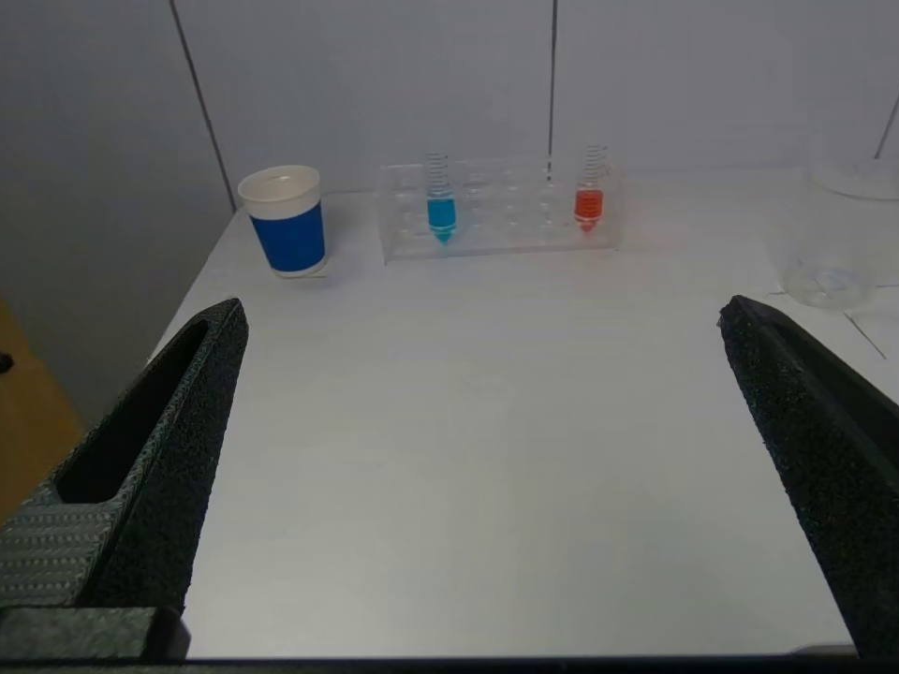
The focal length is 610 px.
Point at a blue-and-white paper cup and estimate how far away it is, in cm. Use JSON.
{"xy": [279, 190], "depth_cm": 59.5}
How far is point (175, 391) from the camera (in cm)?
9.3
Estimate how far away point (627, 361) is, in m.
0.477
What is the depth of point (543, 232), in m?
0.608
